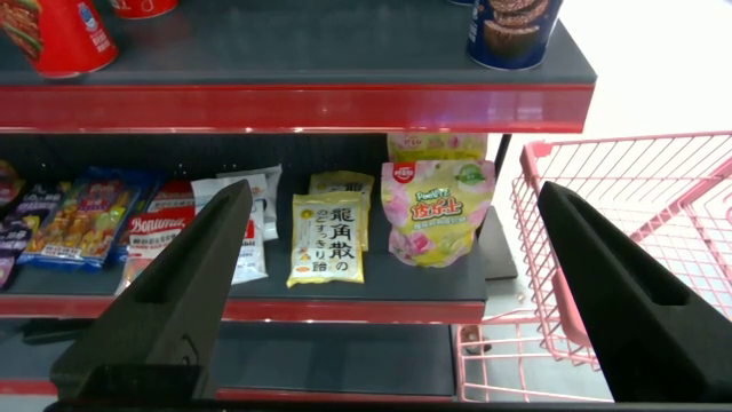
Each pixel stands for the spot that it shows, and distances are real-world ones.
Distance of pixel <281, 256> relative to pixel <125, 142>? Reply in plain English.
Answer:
The actual distance between pixel <125, 142> and pixel <281, 256> is close to 17.1 inches.
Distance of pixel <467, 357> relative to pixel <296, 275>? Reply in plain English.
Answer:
The actual distance between pixel <296, 275> and pixel <467, 357> is close to 25.9 inches.
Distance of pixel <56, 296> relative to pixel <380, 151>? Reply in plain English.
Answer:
The actual distance between pixel <380, 151> and pixel <56, 296> is close to 25.3 inches.
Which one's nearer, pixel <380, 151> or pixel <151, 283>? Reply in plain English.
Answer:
Between pixel <380, 151> and pixel <151, 283>, the one that comes first in depth is pixel <151, 283>.
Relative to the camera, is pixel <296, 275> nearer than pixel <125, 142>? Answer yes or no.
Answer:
Yes.
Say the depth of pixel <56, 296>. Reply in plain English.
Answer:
The estimated depth of pixel <56, 296> from the camera is 25.7 inches.
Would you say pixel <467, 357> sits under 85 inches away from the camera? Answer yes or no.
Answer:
Yes.
